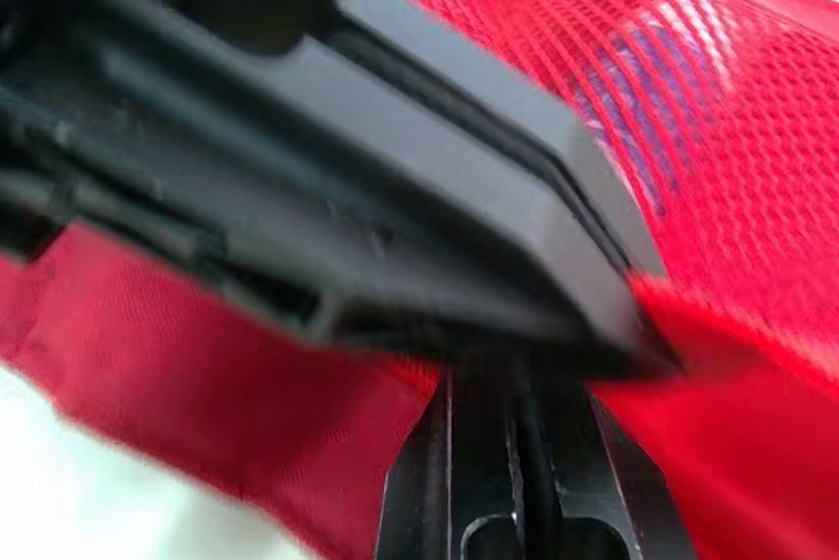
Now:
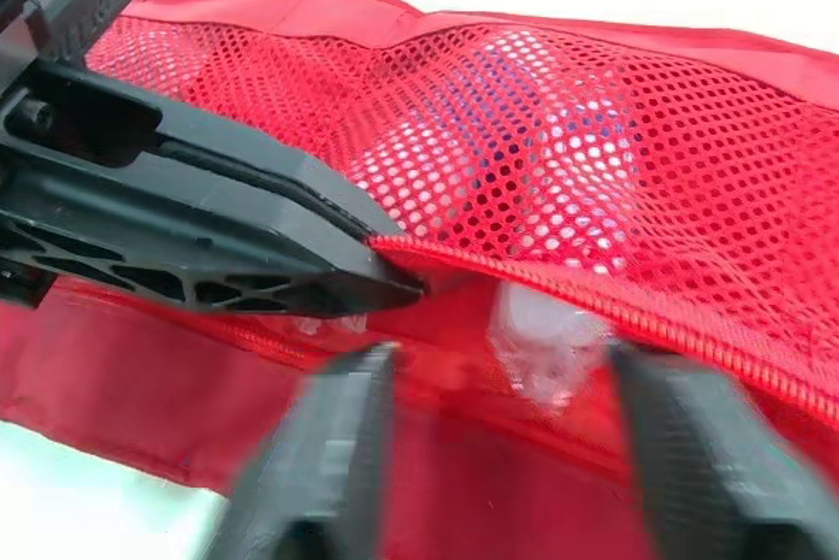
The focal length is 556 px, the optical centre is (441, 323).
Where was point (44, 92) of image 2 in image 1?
out of view
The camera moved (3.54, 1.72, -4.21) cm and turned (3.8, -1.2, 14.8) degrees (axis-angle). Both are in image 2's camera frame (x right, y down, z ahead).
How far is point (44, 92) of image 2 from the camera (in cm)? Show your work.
Match in image 1: out of view, so can't triangulate
Estimated depth ≈ 9.5 cm
